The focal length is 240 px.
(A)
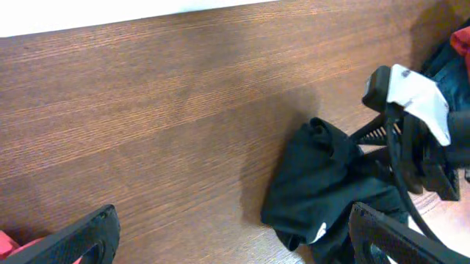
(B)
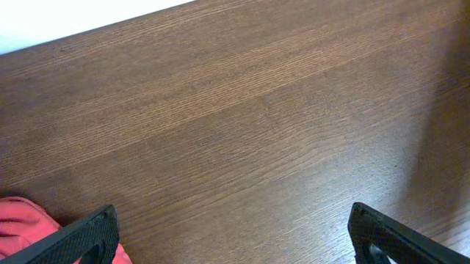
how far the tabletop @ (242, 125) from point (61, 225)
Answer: 227 millimeters
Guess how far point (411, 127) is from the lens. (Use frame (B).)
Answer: 324 millimeters
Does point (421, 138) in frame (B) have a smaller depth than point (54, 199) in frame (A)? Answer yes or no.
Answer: no
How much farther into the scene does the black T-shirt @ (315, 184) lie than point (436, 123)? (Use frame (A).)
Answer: 76 millimeters
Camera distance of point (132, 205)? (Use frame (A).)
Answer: 262 millimeters
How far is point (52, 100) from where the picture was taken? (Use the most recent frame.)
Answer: 268 millimeters
